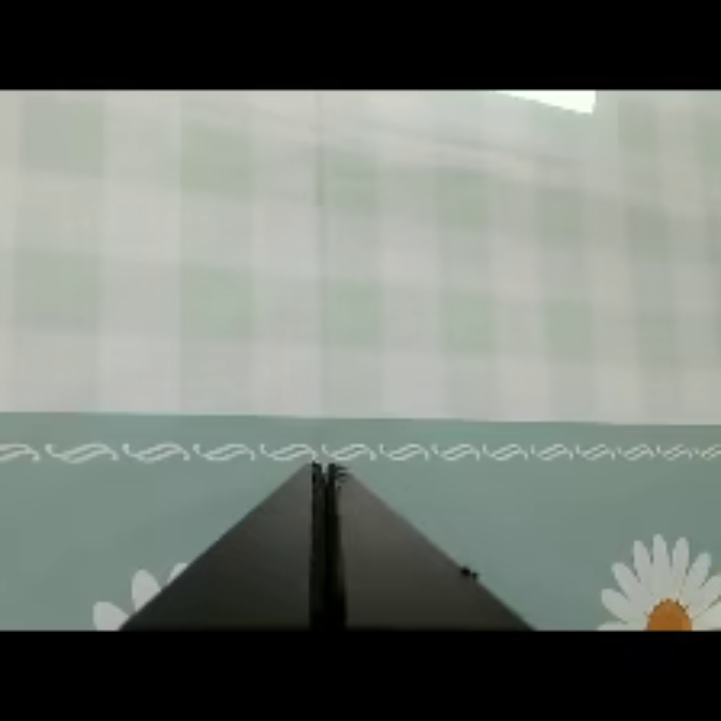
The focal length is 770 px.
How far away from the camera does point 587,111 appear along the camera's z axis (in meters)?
0.527

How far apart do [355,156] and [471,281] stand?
0.101 metres

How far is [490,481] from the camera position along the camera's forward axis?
0.448 meters

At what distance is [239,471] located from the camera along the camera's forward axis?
15.20 inches

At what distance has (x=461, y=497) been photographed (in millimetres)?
438

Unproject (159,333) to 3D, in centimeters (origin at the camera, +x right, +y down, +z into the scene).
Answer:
(-8.7, -2.0, 38.0)

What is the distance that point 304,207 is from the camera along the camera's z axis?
0.425m

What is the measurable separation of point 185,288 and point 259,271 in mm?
41

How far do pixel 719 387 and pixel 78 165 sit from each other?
17.34 inches

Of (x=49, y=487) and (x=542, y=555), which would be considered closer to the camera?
(x=49, y=487)

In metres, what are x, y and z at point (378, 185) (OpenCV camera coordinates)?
(0.024, -0.109, 0.448)

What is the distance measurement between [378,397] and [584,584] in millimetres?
174

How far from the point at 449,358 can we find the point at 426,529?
9.9cm

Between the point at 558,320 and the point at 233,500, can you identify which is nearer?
the point at 233,500

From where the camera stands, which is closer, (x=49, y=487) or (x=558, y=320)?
(x=49, y=487)

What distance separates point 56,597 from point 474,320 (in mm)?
272

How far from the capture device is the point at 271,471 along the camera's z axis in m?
0.393

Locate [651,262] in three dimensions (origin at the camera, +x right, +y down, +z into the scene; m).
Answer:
(0.217, -0.076, 0.531)

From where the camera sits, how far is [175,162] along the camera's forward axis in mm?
398

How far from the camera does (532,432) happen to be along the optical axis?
0.467m

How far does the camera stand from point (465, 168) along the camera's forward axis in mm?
476
